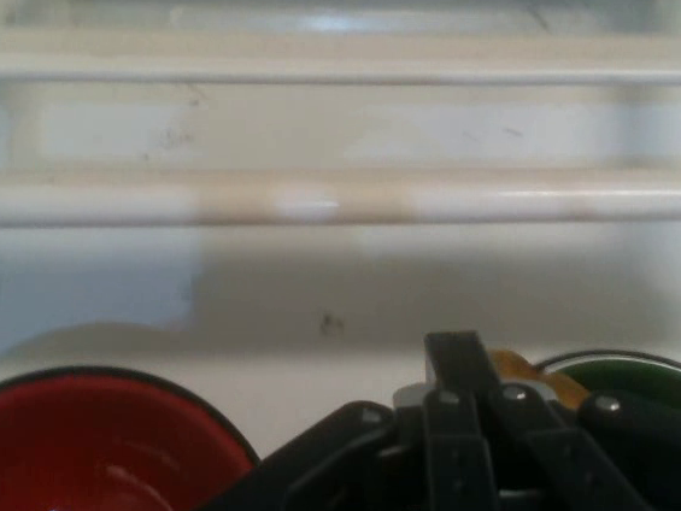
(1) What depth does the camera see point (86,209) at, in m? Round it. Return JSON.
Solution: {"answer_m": 0.23}
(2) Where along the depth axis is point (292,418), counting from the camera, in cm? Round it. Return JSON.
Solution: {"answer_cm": 34}
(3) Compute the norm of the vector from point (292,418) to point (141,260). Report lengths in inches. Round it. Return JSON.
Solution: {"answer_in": 4}
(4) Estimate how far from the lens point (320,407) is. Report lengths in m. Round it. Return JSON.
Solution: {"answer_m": 0.35}
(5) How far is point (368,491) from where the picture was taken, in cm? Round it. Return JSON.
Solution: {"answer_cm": 13}
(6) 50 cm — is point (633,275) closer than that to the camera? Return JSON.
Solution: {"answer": true}
